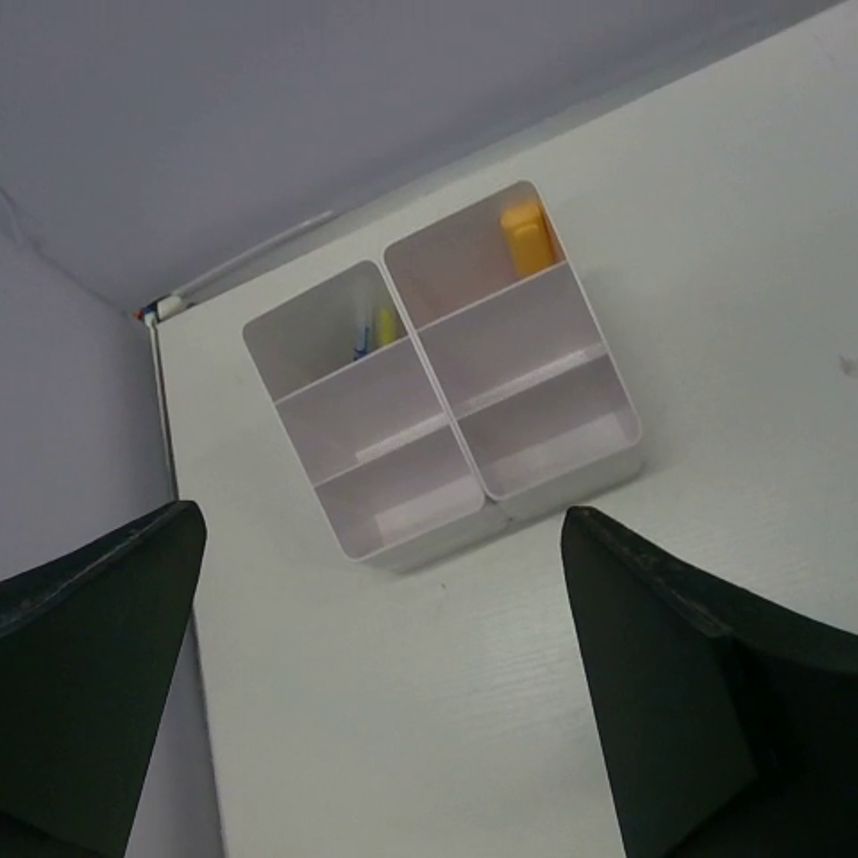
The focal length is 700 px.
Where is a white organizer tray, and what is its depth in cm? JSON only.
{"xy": [492, 419], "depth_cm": 41.5}
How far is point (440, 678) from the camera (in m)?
0.45
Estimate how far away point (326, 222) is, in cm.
60.6
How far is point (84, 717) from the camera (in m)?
0.10
